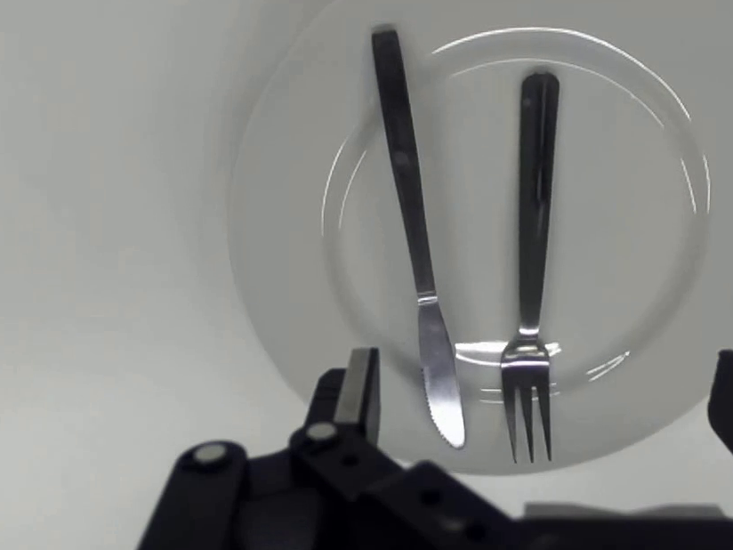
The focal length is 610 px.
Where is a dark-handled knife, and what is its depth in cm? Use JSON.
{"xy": [403, 153], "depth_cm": 25.4}
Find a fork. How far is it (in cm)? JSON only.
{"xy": [535, 171], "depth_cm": 27.4}
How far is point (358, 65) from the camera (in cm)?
24.8
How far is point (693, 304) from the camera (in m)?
0.303
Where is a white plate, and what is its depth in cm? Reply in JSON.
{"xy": [627, 251], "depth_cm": 29.7}
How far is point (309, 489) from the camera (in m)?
0.108
